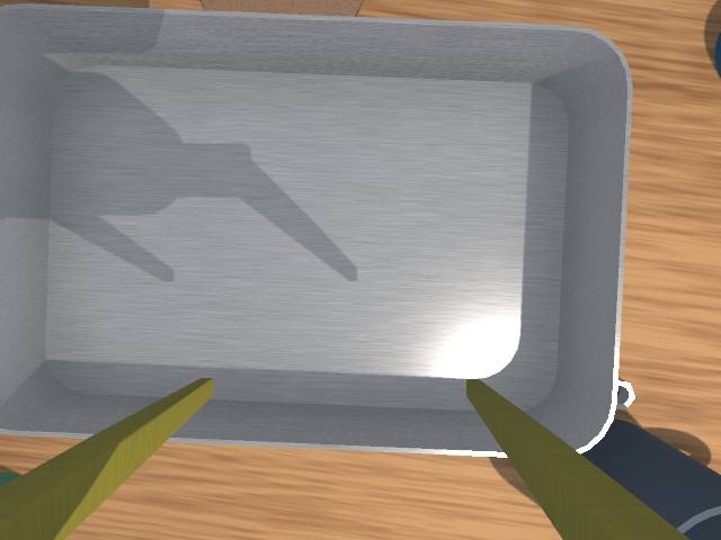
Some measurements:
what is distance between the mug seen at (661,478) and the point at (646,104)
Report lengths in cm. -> 20.2
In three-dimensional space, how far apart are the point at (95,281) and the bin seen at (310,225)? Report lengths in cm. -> 13.0
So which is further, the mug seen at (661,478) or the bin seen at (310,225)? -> bin
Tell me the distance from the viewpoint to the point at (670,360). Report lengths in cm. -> 25.2
